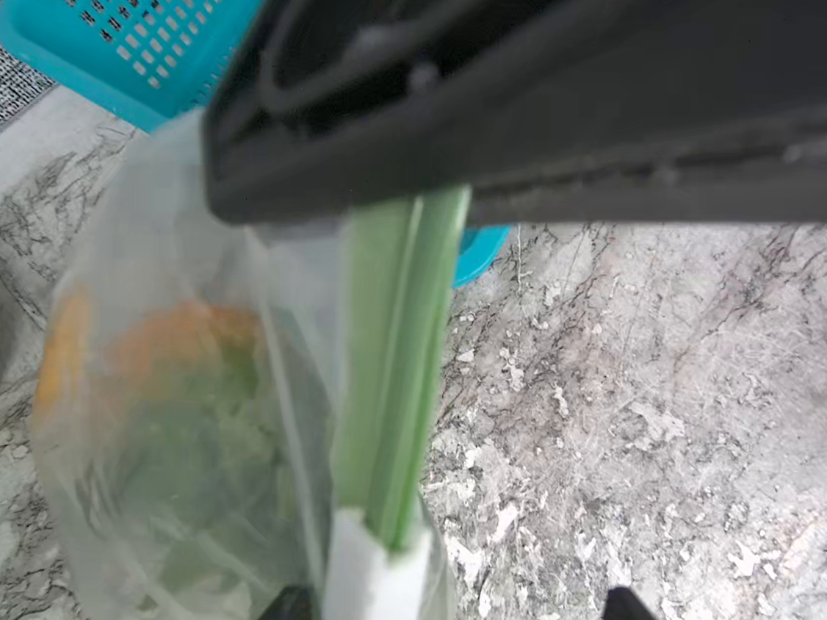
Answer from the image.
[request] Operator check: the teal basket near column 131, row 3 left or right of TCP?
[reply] left
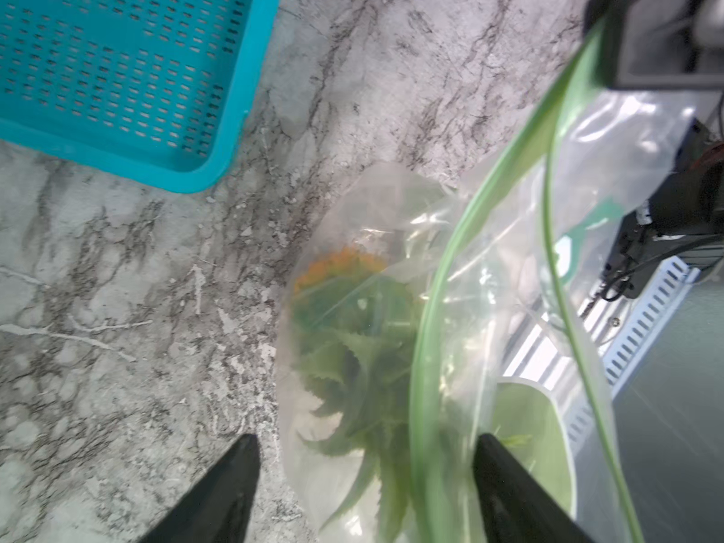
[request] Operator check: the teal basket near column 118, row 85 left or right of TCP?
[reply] left
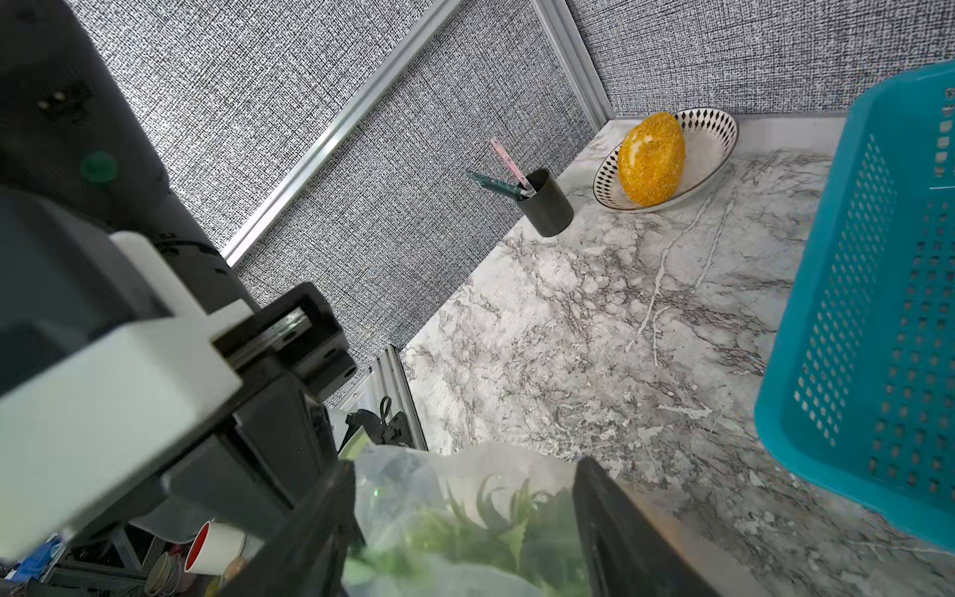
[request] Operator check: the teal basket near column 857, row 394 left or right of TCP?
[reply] right
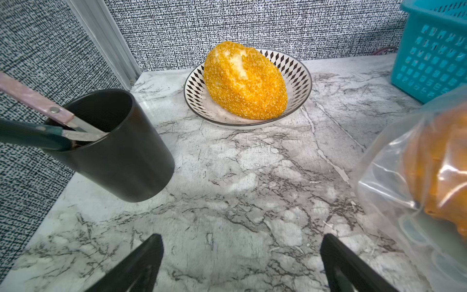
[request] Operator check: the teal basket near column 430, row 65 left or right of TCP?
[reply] right
